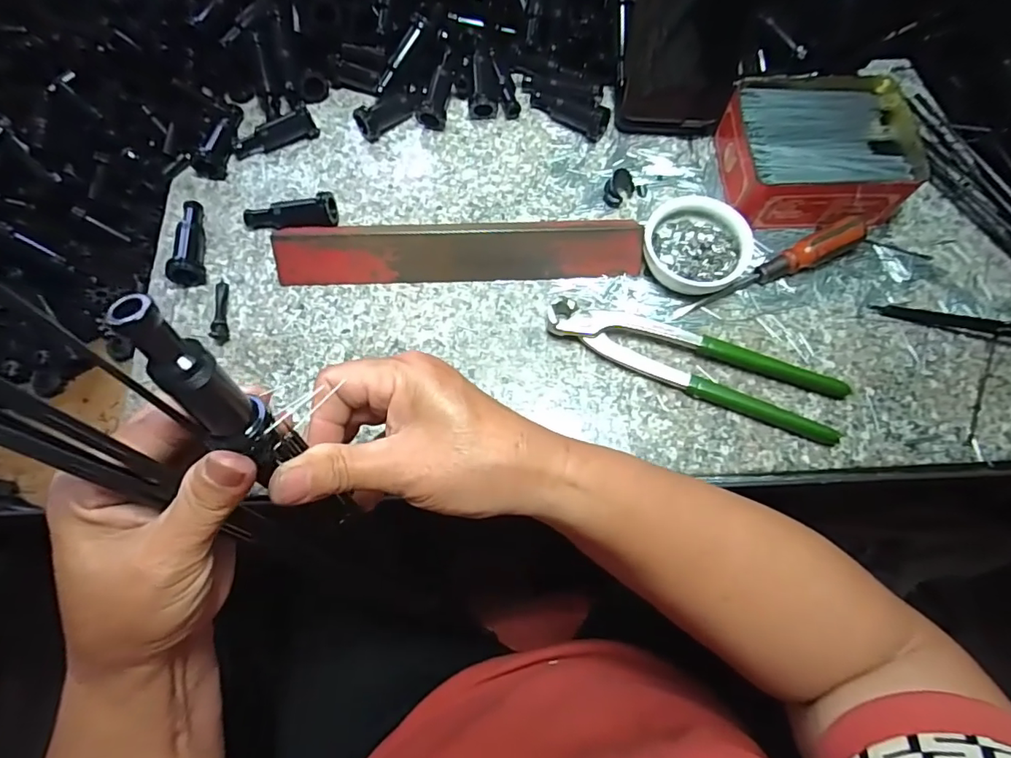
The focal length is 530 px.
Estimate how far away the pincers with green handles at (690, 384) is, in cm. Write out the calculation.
Edges: (548, 331), (838, 432)
True size parallel to the image plane ≈ 20.7 cm
Size in the image = √((838 - 548)² + (432 - 331)²) = 307 px
Distance = focal length × true size / size in the image = 530 × 20.7 / 307 = 35.7 cm
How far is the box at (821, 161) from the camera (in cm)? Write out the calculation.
Edges: (716, 151), (925, 151)
True size parallel to the image plane ≈ 15.6 cm
Size in the image = 925 - 716 = 209 px
Distance = focal length × true size / size in the image = 530 × 15.6 / 209 = 39.6 cm
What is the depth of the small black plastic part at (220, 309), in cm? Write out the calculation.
Edges: (219, 282), (219, 345)
True size parallel to the image plane ≈ 4.4 cm
Size in the image = 345 - 282 = 63 px
Distance = focal length × true size / size in the image = 530 × 4.4 / 63 = 37.0 cm
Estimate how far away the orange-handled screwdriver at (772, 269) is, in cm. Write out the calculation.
Edges: (673, 319), (867, 222)
True size parallel to the image plane ≈ 15.2 cm
Size in the image = √((867 - 673)² + (319 - 222)²) = 217 px
Distance = focal length × true size / size in the image = 530 × 15.2 / 217 = 37.1 cm
